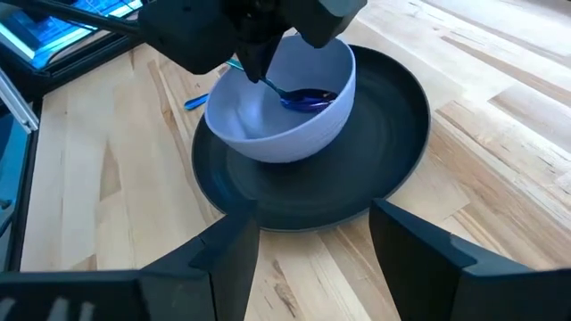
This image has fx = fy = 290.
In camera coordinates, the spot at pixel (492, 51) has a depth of 35cm.
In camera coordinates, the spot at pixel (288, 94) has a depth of 34cm.
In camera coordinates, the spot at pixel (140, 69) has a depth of 54cm.
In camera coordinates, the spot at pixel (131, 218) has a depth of 34cm.
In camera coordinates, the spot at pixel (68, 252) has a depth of 34cm.
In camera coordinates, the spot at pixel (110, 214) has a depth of 35cm.
